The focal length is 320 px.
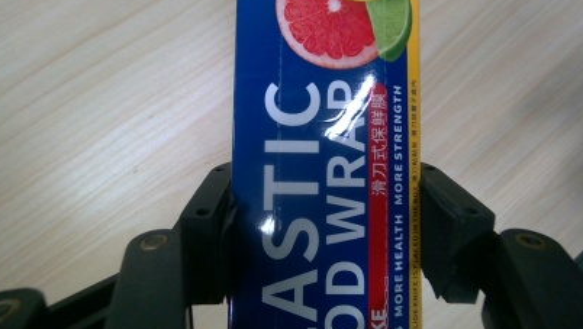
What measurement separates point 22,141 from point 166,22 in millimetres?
114

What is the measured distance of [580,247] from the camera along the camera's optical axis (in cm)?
28.0

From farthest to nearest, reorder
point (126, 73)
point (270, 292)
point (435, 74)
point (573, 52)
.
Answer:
point (573, 52)
point (435, 74)
point (126, 73)
point (270, 292)

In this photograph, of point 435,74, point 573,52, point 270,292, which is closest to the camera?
point 270,292

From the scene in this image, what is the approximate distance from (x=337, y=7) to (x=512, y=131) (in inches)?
9.47

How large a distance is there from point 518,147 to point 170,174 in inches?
10.82

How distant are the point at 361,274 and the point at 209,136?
0.156 metres

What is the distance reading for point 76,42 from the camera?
0.192 m

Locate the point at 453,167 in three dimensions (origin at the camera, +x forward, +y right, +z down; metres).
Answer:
(0.250, 0.128, 0.002)

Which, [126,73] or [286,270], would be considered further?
[126,73]

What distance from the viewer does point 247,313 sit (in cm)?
8.0

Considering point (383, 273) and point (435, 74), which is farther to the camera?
point (435, 74)

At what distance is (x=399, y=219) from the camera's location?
0.276 ft

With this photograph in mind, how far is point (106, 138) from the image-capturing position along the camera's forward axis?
0.651ft

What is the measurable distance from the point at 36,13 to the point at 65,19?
15 mm

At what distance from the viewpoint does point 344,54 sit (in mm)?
87

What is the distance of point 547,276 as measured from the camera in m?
0.056

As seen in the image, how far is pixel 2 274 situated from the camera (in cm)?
19.1

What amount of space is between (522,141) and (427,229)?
0.240 meters

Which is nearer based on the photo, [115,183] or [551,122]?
[115,183]

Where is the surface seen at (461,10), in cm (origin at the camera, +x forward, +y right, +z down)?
(24.2, 13.2, -11.9)

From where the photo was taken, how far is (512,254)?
0.203 feet

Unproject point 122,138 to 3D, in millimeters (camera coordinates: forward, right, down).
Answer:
(200, -108, -17)
